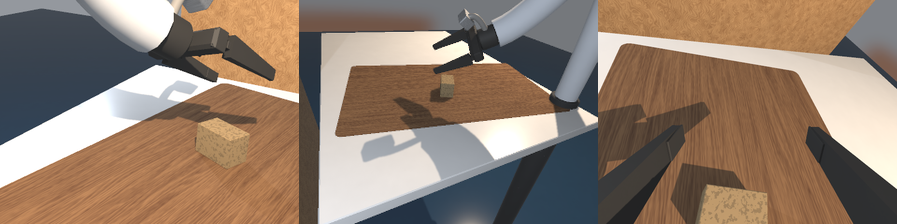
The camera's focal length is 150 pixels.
Of the two, the surface at (882, 127) and the box seen at (732, 206), which one is farther back? Format: JSON
Answer: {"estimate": "surface at (882, 127)"}
What is the distance between the camera and the surface at (605, 138) (meters)? Format: JSON
Answer: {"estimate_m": 0.19}
Is the surface at (725, 166) nearer the camera than the surface at (770, 101), or is it the reverse? Format: JSON
Answer: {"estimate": "surface at (725, 166)"}
Quick one: depth of the surface at (797, 181) (meters)? Format: JSON
Answer: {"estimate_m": 0.24}
The surface at (682, 29) — depth (meters)? Format: JSON
Answer: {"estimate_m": 0.48}
What depth does the camera see the surface at (700, 76) at (meters)? Format: JSON
Answer: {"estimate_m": 0.30}
Give the 3D distance separating the surface at (770, 101) and the box seen at (732, 206). Give it in meters. Format: JSON
Answer: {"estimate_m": 0.22}
